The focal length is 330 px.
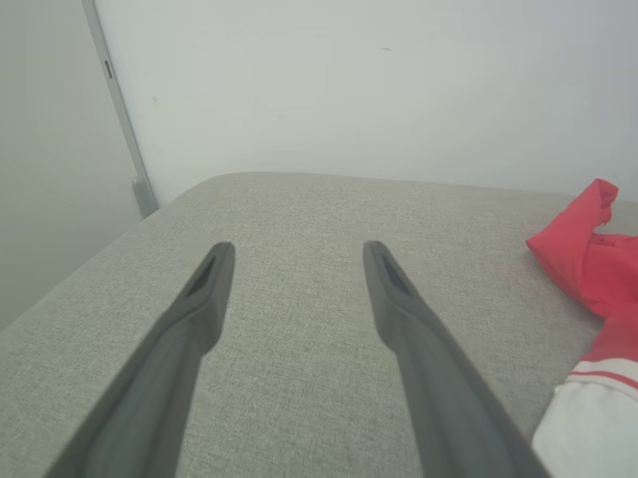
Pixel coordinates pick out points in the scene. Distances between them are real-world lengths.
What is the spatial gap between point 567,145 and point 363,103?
362mm

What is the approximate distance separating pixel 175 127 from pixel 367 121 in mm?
458

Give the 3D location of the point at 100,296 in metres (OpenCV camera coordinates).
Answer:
(-0.198, 0.052, 0.289)

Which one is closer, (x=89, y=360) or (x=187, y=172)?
(x=89, y=360)

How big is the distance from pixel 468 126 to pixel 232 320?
0.540 metres

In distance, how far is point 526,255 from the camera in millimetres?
299

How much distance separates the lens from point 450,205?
0.394 meters

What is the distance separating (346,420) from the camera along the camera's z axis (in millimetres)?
191

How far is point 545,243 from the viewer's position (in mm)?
264

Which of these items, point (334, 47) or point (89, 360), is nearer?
point (89, 360)

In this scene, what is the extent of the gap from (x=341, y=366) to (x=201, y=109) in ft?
2.244

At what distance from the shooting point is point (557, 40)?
1.572 ft

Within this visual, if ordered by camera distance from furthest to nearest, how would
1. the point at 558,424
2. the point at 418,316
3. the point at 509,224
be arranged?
the point at 509,224, the point at 558,424, the point at 418,316

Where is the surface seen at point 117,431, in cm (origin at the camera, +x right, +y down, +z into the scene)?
(-3.5, 3.3, 5.5)

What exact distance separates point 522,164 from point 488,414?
0.655 meters

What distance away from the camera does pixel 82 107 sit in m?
0.643

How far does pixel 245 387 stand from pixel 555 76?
0.627 m

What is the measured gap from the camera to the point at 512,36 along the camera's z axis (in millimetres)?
494

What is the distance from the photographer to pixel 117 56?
70.0cm

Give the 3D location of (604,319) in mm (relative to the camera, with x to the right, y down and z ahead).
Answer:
(205, 58, 232)

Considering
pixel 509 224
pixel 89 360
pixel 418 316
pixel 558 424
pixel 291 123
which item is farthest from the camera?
pixel 291 123

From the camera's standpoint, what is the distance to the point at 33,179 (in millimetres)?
574

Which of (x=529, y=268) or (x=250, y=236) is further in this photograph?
(x=250, y=236)
